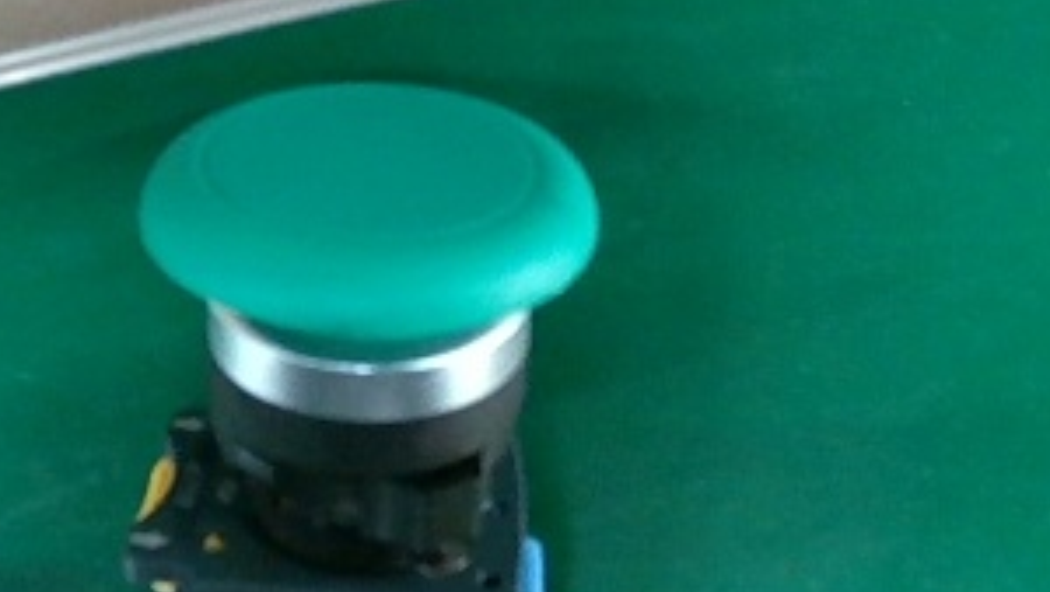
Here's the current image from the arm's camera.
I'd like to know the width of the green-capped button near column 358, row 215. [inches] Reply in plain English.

The breadth of the green-capped button near column 358, row 215 is about 1.6 in.

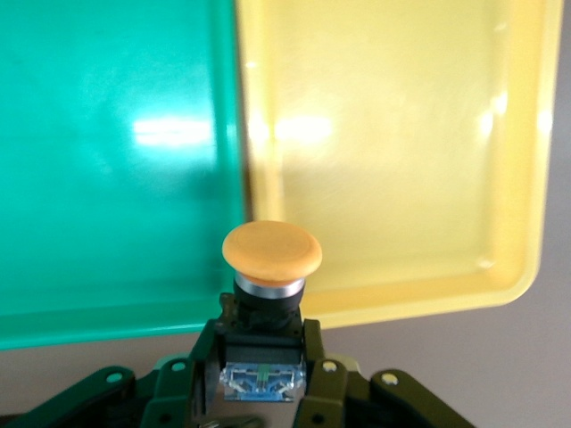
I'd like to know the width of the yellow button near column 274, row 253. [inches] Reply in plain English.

The breadth of the yellow button near column 274, row 253 is about 1.5 in.

